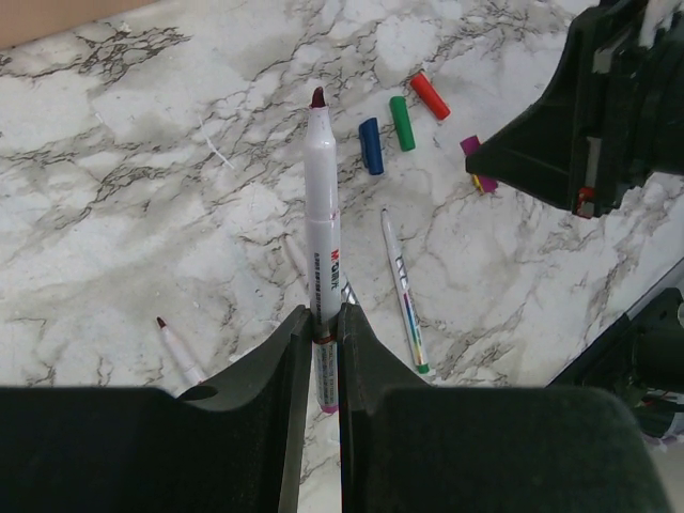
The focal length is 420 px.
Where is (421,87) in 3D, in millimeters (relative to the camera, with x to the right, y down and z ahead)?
(61, -141, 335)

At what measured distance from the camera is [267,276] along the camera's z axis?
28.2 centimetres

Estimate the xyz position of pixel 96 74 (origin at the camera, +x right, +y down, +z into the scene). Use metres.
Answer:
(-0.147, -0.111, 0.244)

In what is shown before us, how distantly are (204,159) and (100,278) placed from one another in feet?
0.312

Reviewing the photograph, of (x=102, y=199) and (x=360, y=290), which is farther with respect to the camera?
(x=360, y=290)

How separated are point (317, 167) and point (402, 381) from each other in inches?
2.21

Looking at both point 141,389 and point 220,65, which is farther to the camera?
point 220,65

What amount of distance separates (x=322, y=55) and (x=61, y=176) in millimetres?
192

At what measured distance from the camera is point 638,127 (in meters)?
0.186

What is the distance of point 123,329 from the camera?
0.244 metres

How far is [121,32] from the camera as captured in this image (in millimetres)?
251

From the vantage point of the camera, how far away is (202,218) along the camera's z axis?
0.873ft

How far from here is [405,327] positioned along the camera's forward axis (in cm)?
32.7

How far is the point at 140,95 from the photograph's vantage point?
0.833ft

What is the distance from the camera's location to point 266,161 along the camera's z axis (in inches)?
11.27

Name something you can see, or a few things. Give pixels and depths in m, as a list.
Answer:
- grey-white pen (323,224): 0.116 m

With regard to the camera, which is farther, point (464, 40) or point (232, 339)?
point (464, 40)

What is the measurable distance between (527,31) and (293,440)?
17.76 inches
